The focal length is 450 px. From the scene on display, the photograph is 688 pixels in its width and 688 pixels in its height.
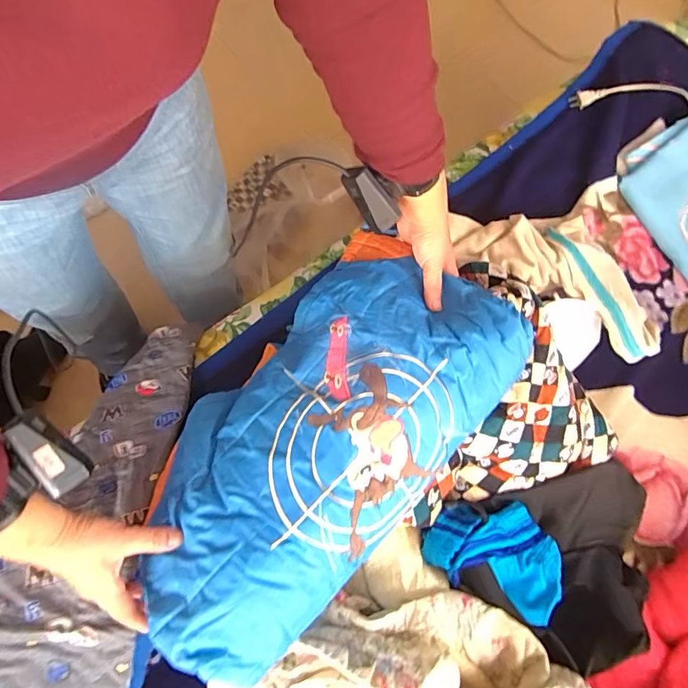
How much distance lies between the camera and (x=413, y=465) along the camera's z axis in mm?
446

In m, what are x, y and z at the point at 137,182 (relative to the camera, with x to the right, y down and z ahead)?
(-0.261, -0.204, 0.573)

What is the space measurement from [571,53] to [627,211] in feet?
4.362

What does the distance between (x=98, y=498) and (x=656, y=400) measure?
73.5 cm

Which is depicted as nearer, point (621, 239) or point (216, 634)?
point (216, 634)

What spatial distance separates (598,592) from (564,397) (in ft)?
0.751

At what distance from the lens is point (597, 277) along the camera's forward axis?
0.627 m

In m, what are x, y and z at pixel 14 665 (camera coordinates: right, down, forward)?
(-0.325, 0.317, 0.448)

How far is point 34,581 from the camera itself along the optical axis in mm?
471

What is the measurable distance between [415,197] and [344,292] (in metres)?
0.130

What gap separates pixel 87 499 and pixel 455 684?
17.16 inches

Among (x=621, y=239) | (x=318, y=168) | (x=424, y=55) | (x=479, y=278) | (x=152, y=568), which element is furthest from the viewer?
(x=318, y=168)

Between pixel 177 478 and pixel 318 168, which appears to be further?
pixel 318 168

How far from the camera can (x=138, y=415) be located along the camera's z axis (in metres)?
0.600

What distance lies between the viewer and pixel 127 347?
3.428 ft

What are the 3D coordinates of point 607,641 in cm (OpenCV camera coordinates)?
(29.2, 33.0, 49.7)

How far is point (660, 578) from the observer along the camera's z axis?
0.551 m

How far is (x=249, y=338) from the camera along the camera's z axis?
64.9 centimetres

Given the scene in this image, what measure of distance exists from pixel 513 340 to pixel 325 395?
0.205 metres

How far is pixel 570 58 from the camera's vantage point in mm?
1655

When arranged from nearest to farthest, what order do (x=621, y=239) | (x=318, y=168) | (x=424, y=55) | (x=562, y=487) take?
(x=424, y=55) → (x=562, y=487) → (x=621, y=239) → (x=318, y=168)

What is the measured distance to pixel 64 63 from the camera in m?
0.205
